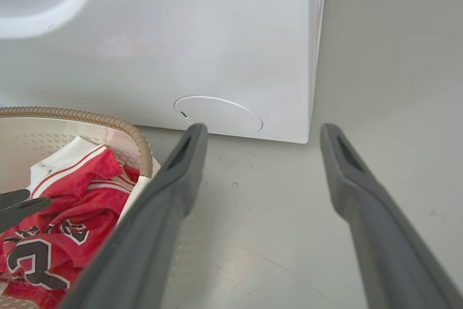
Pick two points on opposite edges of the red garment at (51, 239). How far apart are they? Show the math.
Actual size ≈ 22.1 cm
Opposite edges: (22, 298), (100, 146)
Apparent size = √((100 − 22)² + (298 − 146)²) = 171 px
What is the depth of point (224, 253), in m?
0.375
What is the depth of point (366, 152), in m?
0.410
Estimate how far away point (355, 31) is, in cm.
52.4
